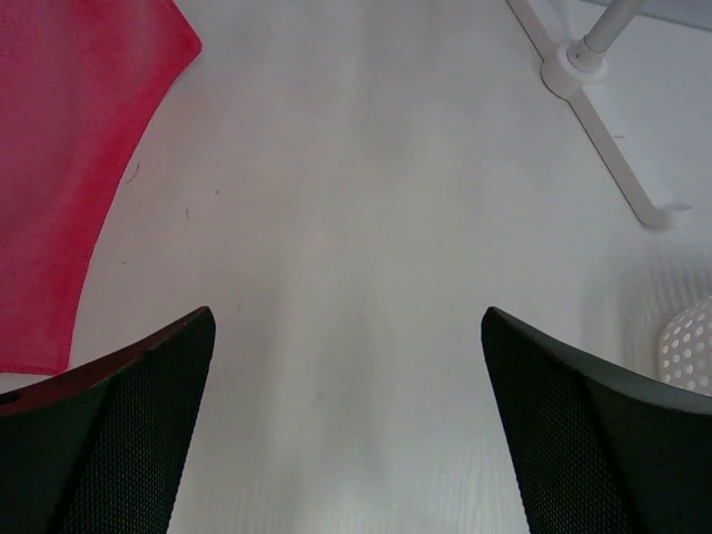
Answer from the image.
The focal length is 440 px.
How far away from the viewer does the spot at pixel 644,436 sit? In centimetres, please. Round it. I'd estimate 7 centimetres.
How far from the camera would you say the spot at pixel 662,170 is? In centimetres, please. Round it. I'd estimate 42 centimetres.
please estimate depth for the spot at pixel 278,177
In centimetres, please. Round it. The spot at pixel 278,177 sits about 35 centimetres away.
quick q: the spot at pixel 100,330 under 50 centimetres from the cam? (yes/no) yes
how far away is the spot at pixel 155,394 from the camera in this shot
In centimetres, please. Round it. That's 10 centimetres.
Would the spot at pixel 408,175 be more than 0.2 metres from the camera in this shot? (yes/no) yes
